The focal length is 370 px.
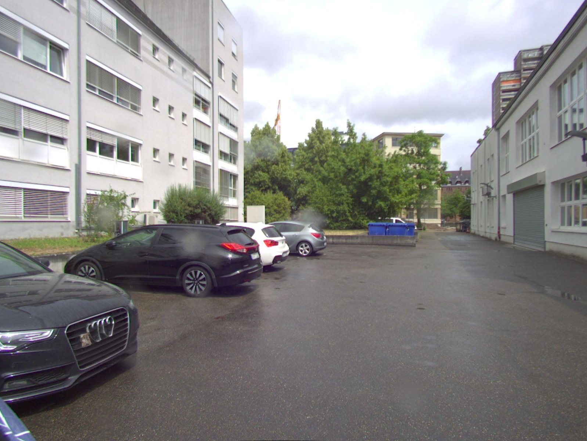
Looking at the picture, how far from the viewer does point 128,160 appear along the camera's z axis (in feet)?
64.8

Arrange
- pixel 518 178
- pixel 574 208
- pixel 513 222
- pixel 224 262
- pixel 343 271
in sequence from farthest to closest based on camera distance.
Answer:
pixel 513 222, pixel 518 178, pixel 574 208, pixel 343 271, pixel 224 262

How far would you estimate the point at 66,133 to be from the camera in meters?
15.7

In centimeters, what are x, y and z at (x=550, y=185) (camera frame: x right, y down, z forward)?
(1184, -156, 1722)

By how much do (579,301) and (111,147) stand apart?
24.8 meters

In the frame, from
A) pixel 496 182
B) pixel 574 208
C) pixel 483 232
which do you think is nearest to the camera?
pixel 574 208

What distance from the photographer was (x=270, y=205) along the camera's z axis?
30.3 m

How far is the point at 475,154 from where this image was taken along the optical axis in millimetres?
40110

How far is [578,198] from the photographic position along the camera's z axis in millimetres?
15281

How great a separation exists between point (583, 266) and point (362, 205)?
18975 mm

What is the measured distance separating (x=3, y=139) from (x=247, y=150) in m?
33.9

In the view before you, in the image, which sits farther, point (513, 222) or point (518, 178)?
point (513, 222)

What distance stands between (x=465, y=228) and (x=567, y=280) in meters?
40.6

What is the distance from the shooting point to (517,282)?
900 centimetres

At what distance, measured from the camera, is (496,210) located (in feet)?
95.5

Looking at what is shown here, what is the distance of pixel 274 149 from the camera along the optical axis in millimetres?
44573

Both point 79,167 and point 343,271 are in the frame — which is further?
point 79,167

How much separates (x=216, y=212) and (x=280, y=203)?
12.5 m

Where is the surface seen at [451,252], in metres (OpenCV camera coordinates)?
(7.31, 1.43, 17.15)

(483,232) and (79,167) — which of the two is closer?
(79,167)

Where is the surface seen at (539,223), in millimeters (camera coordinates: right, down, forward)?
(12532, 141, 19068)

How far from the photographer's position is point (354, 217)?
2919 cm

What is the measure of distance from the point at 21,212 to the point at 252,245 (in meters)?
11.3
